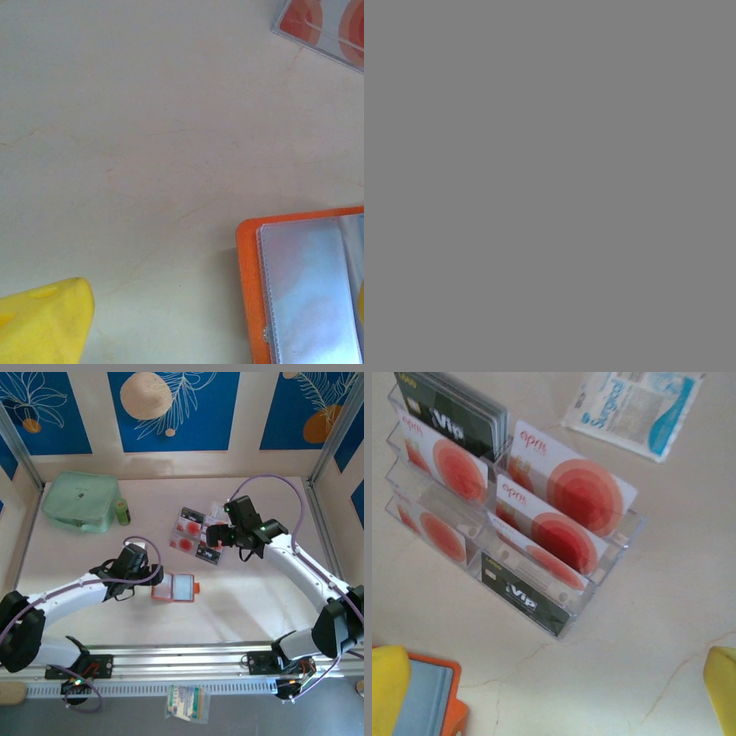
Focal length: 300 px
Euclidean distance to the card holder at (311, 288) from fingertips: 8 cm.
